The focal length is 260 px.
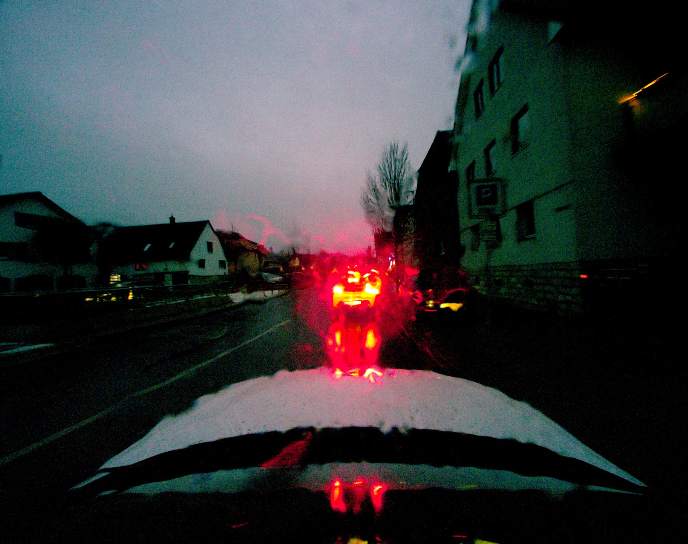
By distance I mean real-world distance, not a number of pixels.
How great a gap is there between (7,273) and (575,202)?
98.6 feet

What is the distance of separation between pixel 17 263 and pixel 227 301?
687 inches

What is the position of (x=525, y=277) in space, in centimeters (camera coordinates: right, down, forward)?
(573, 23, 835)

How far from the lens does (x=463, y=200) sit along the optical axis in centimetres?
622

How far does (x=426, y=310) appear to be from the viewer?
7366mm

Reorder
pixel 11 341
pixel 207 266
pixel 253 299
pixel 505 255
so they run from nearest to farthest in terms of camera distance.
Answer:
1. pixel 11 341
2. pixel 505 255
3. pixel 253 299
4. pixel 207 266

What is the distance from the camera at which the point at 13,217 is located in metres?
17.4

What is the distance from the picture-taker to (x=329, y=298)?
953cm

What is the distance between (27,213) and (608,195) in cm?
3130

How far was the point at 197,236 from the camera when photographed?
113 ft

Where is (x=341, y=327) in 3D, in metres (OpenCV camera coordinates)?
(-0.26, 2.05, 9.44)

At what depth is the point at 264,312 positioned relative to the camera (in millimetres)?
10684

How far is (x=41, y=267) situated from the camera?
1872cm

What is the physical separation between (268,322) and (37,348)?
4.75 meters

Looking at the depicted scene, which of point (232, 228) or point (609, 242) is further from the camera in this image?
point (232, 228)

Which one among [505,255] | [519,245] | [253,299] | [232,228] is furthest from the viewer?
[232,228]

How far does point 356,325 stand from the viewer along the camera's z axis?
9397mm

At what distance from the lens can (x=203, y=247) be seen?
115 feet

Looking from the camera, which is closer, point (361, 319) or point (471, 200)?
point (471, 200)

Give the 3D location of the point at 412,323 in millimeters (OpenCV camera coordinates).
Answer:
(1855, 1521, 7490)

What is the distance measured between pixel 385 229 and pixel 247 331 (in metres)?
8.78

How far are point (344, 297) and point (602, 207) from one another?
749 cm

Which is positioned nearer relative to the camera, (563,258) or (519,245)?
(563,258)
